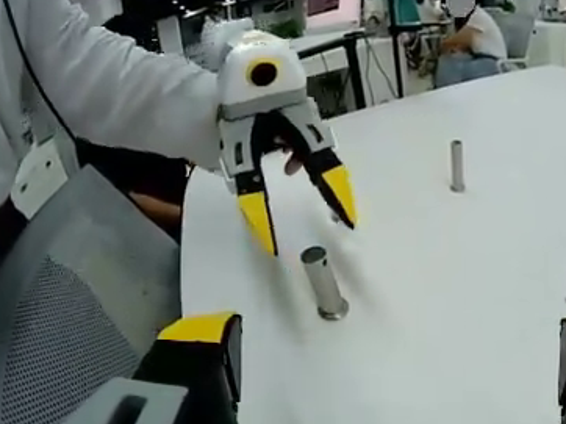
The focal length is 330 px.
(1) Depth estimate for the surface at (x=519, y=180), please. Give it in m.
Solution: approx. 0.33 m
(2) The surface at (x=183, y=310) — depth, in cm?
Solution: approx. 33 cm
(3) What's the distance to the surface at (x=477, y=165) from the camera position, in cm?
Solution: approx. 39 cm
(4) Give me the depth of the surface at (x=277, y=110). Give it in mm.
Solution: approx. 283 mm
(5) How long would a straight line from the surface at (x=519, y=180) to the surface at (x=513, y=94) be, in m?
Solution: approx. 0.43 m
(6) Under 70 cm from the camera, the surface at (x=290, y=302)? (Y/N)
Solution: Y
